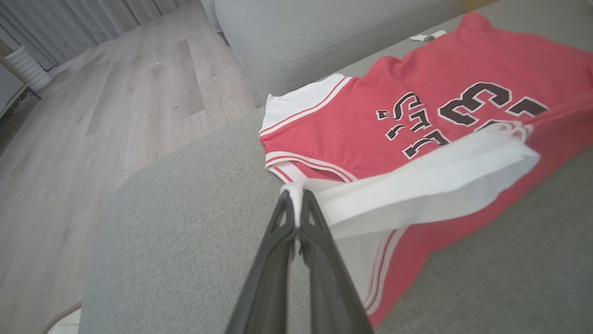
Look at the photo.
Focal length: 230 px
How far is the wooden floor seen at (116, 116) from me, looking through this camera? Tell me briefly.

From the lens, the wooden floor seen at (116, 116) is about 132.5cm away.

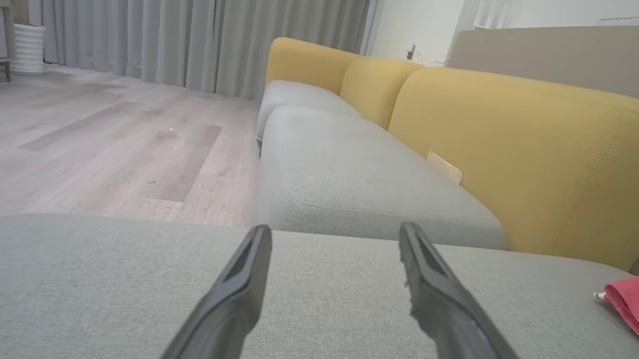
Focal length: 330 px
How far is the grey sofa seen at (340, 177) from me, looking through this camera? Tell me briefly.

From the lens, the grey sofa seen at (340, 177) is about 75.0cm away.

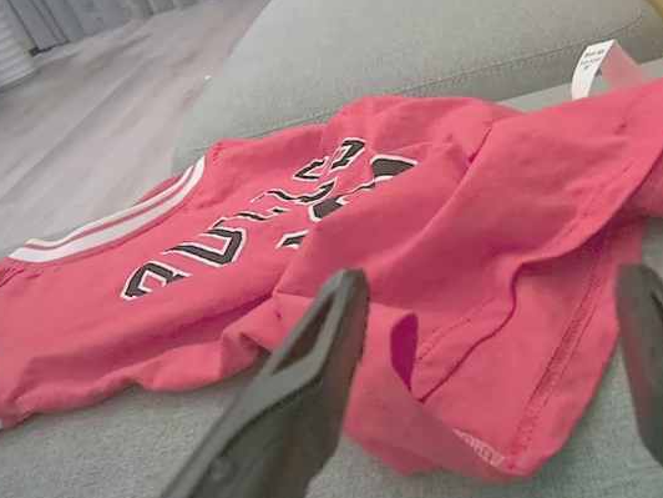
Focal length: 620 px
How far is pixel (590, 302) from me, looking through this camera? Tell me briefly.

From the lens, pixel (590, 302) is about 21.1cm away.

